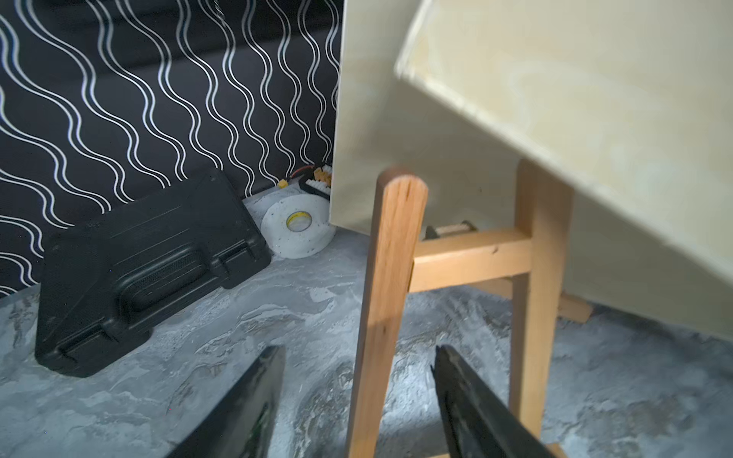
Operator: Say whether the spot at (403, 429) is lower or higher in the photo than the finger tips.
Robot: lower
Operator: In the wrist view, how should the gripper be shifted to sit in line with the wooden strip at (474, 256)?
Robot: right by 1.8 inches; up by 1.0 inches
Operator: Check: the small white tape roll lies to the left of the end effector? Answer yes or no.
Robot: yes
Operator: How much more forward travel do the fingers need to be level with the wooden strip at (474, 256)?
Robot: 1.0 inches
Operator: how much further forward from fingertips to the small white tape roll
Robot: 10.6 inches
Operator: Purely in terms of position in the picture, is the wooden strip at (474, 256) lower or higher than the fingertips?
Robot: higher
